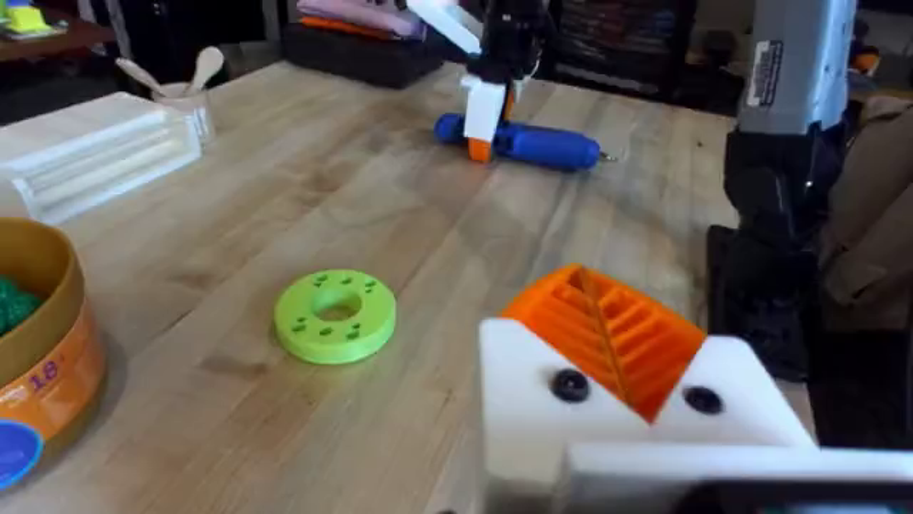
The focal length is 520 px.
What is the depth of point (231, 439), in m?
0.32
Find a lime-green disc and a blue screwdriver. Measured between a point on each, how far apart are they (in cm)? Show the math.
Lime-green disc: pixel (334, 316), depth ≈ 40.1 cm
Blue screwdriver: pixel (557, 149), depth ≈ 63.4 cm
Difference in the image plane ≈ 28.3 cm
Depth difference = 63.4 − 40.1 = 23.3 cm
Total distance = √(difference in the image plane² + depth difference²) = √(28.3² + 23.3²) = 36.7 cm
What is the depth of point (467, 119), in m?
0.62
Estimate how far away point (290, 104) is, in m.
0.76
